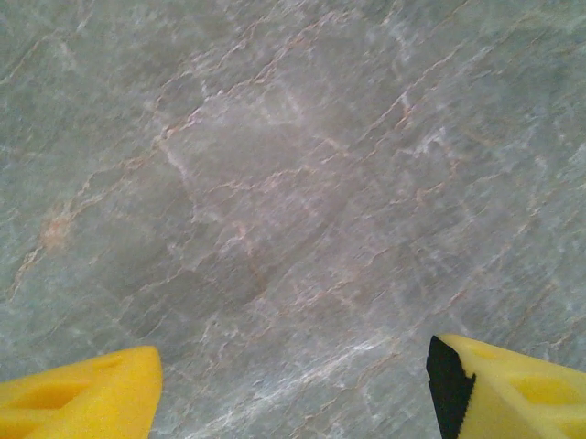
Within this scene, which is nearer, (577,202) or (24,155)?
(24,155)

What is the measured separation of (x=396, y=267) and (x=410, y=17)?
149mm

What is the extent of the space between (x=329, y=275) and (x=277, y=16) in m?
0.14

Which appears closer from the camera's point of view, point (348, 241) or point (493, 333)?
point (348, 241)

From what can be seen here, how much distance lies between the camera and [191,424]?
182 millimetres

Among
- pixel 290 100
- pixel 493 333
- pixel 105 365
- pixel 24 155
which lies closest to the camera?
pixel 105 365

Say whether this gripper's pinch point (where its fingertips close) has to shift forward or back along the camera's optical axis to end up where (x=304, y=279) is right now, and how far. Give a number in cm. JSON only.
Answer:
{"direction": "forward", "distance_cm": 10.3}

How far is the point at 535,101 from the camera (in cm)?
24.1

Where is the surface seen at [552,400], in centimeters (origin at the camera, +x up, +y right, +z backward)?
(-3.5, 5.1, -6.9)

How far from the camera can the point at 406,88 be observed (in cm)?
21.2

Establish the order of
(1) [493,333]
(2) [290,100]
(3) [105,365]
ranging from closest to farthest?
1. (3) [105,365]
2. (2) [290,100]
3. (1) [493,333]

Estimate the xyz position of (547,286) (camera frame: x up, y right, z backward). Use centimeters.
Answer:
(-4.6, 18.0, -24.9)

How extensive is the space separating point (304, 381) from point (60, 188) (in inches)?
6.18

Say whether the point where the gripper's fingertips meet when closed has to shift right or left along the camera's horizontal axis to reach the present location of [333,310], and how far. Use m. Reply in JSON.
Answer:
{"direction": "right", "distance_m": 0.024}

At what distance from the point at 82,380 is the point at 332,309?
14.8 centimetres

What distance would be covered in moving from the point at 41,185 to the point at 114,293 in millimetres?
59

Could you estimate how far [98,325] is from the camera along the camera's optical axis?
16.8cm

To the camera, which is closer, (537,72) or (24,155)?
(24,155)

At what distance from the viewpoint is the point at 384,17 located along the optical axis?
0.21 meters

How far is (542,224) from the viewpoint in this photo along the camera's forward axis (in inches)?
9.69

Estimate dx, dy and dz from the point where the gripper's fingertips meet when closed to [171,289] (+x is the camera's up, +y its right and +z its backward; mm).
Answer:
(1, -59, -83)

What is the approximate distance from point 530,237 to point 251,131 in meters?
0.20

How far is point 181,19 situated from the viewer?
0.574 feet

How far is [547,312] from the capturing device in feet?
0.82

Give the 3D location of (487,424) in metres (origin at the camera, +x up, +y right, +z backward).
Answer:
(-0.038, 0.037, -0.067)

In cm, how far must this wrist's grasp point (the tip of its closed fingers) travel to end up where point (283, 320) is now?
10.3

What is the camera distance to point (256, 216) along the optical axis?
0.618 feet
